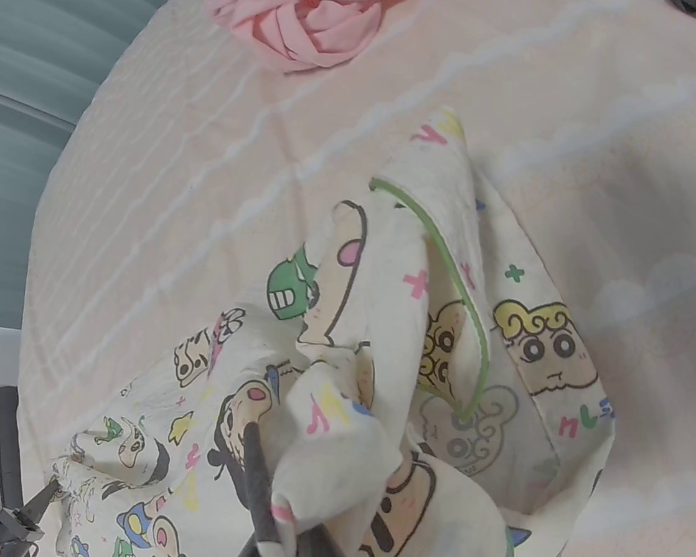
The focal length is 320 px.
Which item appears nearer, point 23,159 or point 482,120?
point 482,120

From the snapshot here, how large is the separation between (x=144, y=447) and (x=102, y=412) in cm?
11.5

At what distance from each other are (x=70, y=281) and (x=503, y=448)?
65.5 cm

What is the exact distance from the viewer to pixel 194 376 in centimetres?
19.7

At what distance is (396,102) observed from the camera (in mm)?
200

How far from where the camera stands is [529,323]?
12.9 cm

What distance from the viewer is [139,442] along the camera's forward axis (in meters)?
0.207

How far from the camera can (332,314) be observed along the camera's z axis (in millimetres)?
114

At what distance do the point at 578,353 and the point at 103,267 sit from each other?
49.6cm

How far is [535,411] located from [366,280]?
86 millimetres

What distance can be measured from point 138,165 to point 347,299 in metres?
0.435

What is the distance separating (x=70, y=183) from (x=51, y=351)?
0.494 m

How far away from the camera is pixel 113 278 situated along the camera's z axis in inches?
13.29

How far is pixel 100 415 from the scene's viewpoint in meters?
0.263

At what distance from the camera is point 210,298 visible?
224 mm

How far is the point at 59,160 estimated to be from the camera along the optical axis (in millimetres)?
913

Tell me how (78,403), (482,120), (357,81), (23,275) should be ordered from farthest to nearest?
1. (23,275)
2. (78,403)
3. (357,81)
4. (482,120)

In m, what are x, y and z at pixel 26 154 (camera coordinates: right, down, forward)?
(-1.306, -0.632, 0.951)

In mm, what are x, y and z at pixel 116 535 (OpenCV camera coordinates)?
(-207, 229, 183)

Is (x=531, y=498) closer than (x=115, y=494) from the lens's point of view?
Yes

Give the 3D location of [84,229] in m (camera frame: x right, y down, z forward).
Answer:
(-0.461, -0.113, 0.468)

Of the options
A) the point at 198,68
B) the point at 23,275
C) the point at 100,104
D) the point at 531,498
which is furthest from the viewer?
the point at 23,275
